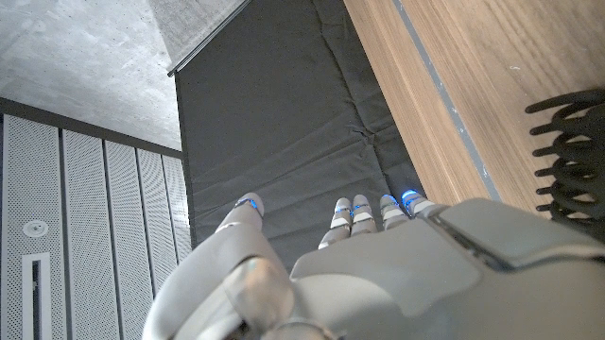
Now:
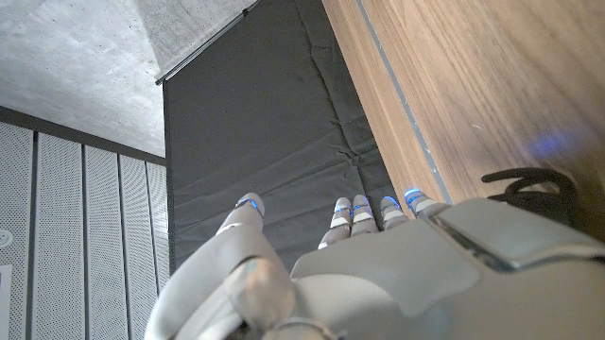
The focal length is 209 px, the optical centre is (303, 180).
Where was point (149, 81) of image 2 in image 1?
[162, 73]
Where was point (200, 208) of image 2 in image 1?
[218, 194]
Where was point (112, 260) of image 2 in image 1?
[136, 246]
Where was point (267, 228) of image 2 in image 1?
[280, 212]
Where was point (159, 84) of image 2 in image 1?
[171, 76]
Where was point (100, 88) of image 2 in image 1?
[116, 82]
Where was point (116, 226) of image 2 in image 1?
[138, 216]
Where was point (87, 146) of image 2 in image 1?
[107, 141]
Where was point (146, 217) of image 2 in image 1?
[165, 206]
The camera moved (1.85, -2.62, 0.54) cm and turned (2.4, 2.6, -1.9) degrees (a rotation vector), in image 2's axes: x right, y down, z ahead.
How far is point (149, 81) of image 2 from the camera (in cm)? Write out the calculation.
In image 1: (162, 73)
Lens distortion: small, but non-square pixels can throw off triangulation
Depth ≈ 114.0 cm
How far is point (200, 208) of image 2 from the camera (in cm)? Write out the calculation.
In image 1: (218, 194)
Lens distortion: small
Corrected for the turn = (218, 194) rotated by (-2.4, -2.6, 1.9) degrees = (206, 200)
Disparity in y = 200 - 208 = -8 px, too small to triangulate
Depth ≈ 82.1 cm
